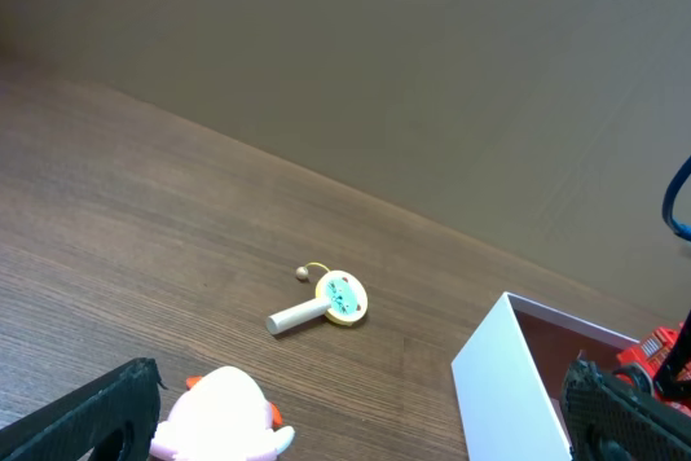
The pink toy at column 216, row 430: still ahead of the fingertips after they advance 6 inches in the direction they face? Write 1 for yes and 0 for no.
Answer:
0
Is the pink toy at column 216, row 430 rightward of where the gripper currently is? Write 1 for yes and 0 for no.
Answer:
0
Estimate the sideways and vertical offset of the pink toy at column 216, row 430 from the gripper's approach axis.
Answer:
left 2.8 inches and down 4.2 inches
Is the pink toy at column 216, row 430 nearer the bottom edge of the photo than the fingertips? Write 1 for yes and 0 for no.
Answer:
1
